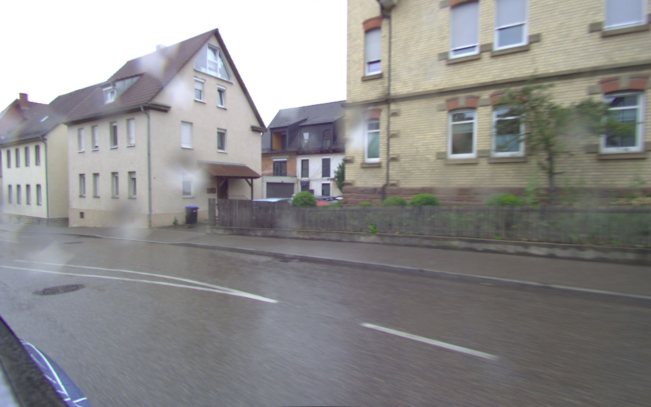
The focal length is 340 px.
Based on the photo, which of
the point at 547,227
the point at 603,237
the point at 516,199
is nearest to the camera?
the point at 603,237

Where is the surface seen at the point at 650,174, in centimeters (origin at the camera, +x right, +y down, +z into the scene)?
(791, -64, 811)

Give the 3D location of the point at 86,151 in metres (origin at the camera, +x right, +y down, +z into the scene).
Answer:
(-15.64, -3.32, 22.61)

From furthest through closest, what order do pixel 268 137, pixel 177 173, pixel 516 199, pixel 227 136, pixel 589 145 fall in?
pixel 268 137, pixel 227 136, pixel 177 173, pixel 589 145, pixel 516 199

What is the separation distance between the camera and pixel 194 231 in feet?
57.8

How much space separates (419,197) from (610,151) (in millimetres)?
4803

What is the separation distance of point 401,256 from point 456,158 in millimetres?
3558

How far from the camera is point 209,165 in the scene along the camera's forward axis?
867 inches

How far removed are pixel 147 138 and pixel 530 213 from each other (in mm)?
18492

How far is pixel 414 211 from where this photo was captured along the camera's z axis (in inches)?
358

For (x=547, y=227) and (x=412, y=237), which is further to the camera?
(x=412, y=237)

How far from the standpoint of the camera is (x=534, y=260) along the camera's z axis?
708 cm

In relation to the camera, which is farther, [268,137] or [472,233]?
[268,137]

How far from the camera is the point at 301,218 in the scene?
38.9ft

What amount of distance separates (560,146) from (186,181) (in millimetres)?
19117

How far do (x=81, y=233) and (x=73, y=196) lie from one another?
5.92 meters

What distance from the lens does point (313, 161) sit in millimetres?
35636

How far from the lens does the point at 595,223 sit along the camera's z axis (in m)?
6.58

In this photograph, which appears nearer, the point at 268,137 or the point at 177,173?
the point at 177,173

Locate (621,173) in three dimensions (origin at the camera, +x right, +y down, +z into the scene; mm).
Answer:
(7446, -701, 8369)

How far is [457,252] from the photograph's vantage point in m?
8.24

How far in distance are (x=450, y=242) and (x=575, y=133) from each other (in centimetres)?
385

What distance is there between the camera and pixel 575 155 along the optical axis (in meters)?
8.84
